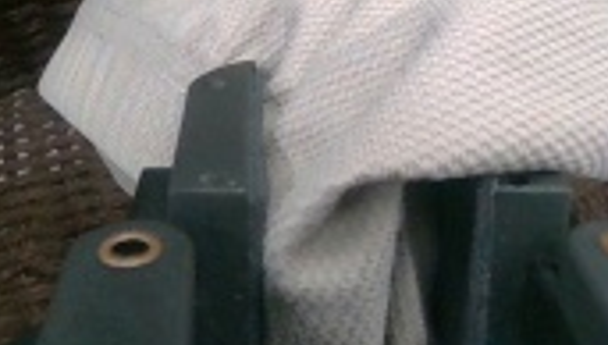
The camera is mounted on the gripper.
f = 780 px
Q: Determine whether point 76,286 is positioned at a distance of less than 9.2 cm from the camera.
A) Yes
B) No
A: A) Yes
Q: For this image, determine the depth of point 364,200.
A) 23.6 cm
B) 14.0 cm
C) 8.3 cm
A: C) 8.3 cm
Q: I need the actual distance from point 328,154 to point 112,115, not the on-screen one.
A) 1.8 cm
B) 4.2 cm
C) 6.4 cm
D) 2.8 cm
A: C) 6.4 cm
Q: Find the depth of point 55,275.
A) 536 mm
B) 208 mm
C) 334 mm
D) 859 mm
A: C) 334 mm
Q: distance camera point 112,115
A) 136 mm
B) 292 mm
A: A) 136 mm
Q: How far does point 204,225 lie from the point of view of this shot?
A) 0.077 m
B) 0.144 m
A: A) 0.077 m
